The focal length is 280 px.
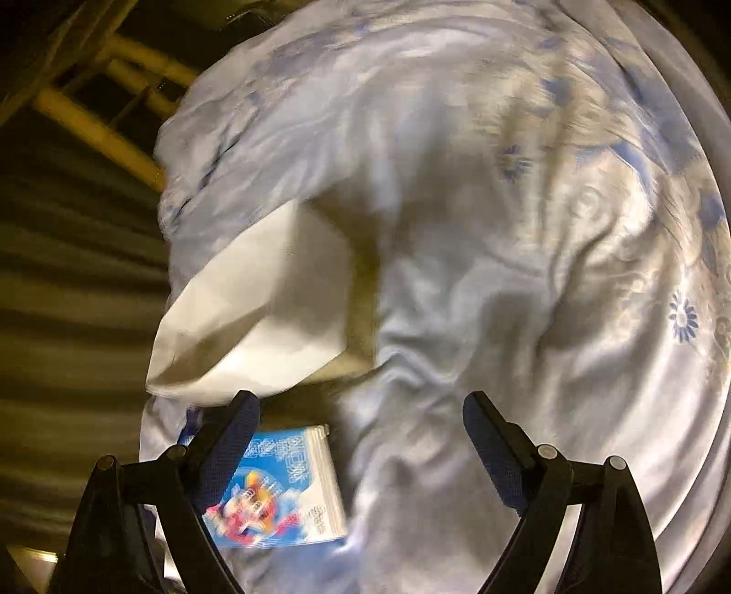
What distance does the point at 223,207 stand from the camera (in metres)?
0.48

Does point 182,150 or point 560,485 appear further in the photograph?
point 182,150

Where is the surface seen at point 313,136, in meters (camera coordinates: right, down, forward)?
(-0.081, -0.283, 0.379)

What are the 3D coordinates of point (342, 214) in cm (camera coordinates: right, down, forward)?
(-2.5, -11.5, 31.3)

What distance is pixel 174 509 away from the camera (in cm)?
4.1

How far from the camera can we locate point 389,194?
0.26m

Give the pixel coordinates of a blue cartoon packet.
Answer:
[283,494]

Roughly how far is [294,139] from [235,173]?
159mm

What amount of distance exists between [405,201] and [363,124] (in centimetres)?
14.6

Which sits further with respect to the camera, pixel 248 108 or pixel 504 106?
pixel 248 108

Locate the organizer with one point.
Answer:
(256, 311)

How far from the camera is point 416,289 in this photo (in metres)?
0.22

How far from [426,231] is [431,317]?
7.3cm

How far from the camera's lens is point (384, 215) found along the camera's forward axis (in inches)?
10.37

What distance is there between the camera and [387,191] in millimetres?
264

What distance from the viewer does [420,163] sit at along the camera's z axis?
0.720 ft

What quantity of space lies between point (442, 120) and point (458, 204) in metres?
0.08

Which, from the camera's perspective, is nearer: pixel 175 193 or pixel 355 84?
pixel 355 84

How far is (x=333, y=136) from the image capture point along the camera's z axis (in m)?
0.34
